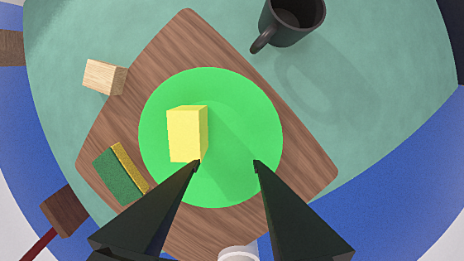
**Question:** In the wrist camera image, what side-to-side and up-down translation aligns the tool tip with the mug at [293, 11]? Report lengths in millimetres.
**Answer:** right 90, up 182

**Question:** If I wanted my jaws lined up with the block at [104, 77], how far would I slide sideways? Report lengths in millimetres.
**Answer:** left 185

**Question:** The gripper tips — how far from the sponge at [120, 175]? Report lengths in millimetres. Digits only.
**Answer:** 203

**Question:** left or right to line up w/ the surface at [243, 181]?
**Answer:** right

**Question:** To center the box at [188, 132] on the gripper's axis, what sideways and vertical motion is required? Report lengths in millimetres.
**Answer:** left 45, up 17

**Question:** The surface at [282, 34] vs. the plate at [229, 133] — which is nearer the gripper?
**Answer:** plate at [229, 133]

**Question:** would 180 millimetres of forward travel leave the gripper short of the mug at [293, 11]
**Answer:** Nope

